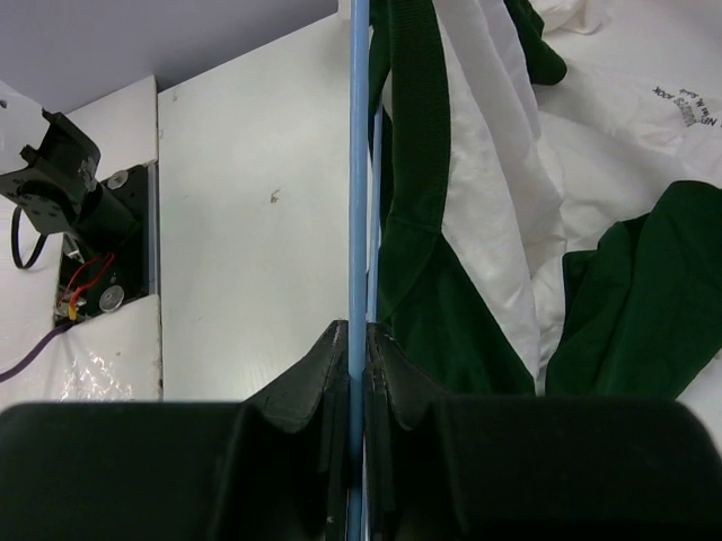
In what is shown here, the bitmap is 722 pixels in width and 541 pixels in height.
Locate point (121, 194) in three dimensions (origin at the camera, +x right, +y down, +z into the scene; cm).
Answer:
(-28.9, -9.1, 54.1)

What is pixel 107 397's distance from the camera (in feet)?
1.34

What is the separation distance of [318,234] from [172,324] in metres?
0.17

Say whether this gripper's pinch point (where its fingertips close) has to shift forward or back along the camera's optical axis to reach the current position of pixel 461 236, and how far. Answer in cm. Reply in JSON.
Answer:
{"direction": "forward", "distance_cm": 5.5}

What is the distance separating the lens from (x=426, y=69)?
0.16 metres

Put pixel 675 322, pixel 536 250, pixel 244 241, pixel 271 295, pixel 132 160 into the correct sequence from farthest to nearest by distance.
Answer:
1. pixel 132 160
2. pixel 244 241
3. pixel 271 295
4. pixel 536 250
5. pixel 675 322

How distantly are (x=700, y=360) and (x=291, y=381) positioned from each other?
11.25 inches

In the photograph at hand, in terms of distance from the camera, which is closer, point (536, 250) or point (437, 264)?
point (437, 264)

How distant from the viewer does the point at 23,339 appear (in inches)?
18.69

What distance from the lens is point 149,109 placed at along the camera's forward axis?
0.62m

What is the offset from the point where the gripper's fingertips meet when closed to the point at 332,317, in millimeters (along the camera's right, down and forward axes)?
(-22, 21, 236)

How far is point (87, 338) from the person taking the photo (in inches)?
17.68

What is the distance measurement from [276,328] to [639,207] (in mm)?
307

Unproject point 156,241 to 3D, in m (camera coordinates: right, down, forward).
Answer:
(-0.223, -0.030, 0.490)

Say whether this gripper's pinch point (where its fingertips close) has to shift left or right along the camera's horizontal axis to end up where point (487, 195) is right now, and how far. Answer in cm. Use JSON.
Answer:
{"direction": "right", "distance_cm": 5.8}

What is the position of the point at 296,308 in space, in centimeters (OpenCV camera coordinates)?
(-5.5, 3.5, 40.1)

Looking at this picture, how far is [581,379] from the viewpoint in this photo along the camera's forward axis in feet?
0.86

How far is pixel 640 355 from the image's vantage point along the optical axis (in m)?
0.27

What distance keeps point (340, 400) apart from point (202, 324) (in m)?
0.36

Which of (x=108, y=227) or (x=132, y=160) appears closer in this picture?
(x=108, y=227)

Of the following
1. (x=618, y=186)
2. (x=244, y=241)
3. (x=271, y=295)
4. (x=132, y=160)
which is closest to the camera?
(x=618, y=186)

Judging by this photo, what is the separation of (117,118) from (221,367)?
444mm

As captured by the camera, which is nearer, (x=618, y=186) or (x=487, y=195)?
(x=487, y=195)

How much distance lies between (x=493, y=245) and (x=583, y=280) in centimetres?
10.6

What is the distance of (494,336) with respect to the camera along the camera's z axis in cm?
22.4

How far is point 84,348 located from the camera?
444 millimetres

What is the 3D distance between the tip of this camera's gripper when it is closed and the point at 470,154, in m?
0.10
